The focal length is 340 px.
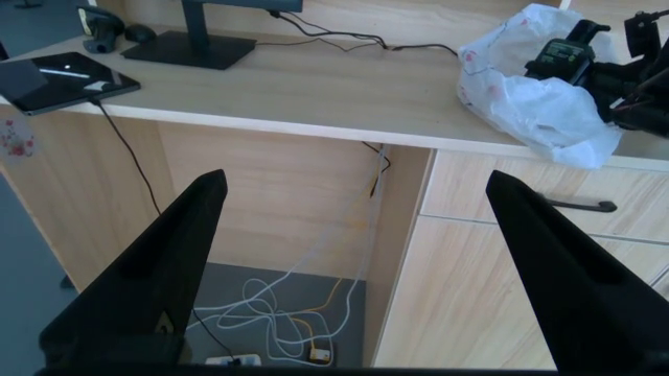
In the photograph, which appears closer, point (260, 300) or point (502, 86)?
point (502, 86)

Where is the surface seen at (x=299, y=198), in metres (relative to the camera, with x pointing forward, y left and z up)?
(1.200, 0.126, -0.016)

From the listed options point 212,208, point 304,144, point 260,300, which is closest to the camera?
point 212,208

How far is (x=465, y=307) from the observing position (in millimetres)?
729

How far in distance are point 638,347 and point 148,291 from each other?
0.329 feet

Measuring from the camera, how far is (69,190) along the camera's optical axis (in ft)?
2.572

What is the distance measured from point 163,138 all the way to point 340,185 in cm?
58.4

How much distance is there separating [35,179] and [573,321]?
0.919m

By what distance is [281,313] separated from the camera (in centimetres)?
128.9

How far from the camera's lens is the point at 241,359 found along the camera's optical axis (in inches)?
44.13

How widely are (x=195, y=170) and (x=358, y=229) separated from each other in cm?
59.8

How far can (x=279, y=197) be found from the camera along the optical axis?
3.955 feet

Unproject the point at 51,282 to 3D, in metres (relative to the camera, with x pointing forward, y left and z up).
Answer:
(1.338, 1.106, -0.342)

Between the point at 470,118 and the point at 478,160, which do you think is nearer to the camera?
the point at 478,160

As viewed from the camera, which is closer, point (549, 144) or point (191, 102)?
point (549, 144)

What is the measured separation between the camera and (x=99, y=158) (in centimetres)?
85.7

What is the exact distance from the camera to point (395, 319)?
0.775m

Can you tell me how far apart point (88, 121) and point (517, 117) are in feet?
2.932

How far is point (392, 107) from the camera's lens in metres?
0.577

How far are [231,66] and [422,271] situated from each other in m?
0.551

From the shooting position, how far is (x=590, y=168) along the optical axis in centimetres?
47.3

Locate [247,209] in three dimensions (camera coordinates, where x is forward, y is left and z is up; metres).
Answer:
(1.259, 0.323, -0.055)

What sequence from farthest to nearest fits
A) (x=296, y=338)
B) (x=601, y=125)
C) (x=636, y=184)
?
(x=296, y=338), (x=636, y=184), (x=601, y=125)
